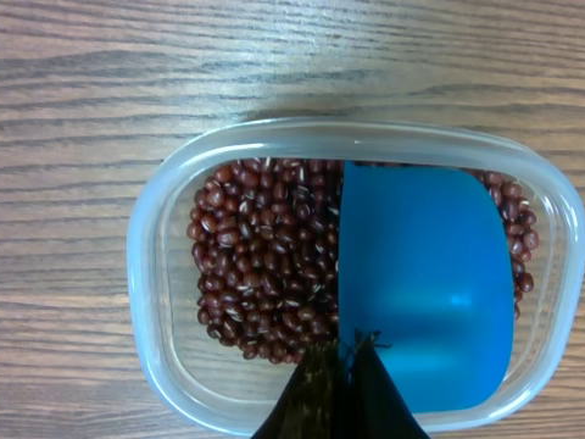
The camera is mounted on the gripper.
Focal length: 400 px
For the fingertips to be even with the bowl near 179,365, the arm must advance 3.7 centimetres.
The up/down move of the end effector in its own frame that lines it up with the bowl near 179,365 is 3.8 centimetres down.
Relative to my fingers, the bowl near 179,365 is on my left.
